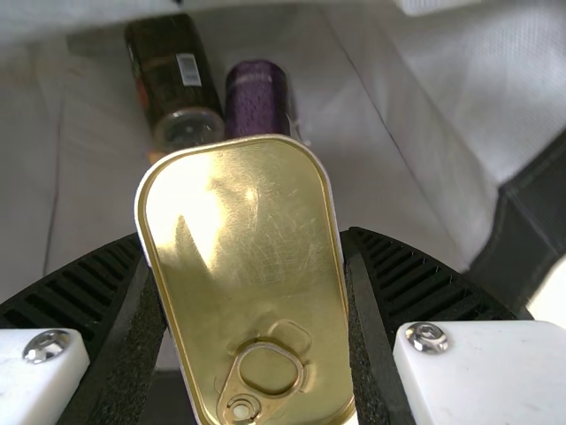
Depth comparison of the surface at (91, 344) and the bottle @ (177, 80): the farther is the bottle @ (177, 80).
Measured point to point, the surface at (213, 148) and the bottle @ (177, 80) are 8.6 inches apart.
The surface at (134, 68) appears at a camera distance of 11.5 inches.
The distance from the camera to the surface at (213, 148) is 3.7 inches.
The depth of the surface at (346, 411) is 4.1 inches.
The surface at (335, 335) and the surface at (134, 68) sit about 11.2 inches from each other.
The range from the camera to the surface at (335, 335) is 4.0 inches.
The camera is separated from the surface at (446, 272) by 3.5 inches.
